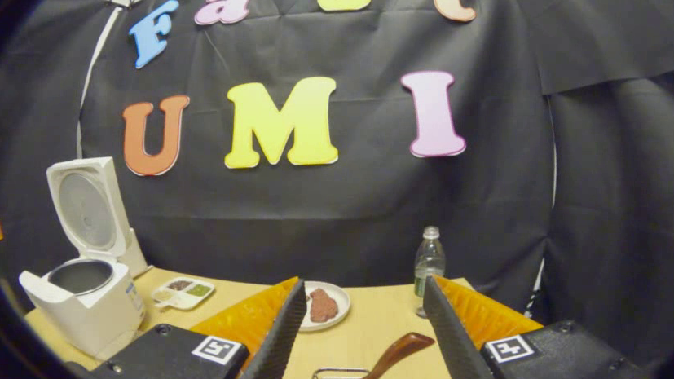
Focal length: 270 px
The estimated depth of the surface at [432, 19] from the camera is 68.0 cm.
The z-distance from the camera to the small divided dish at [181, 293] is 55.7 cm.
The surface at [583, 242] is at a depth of 52.8 cm.
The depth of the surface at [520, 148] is 70.6 cm.
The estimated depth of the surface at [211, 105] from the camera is 74.0 cm.
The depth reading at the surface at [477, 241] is 76.1 cm.
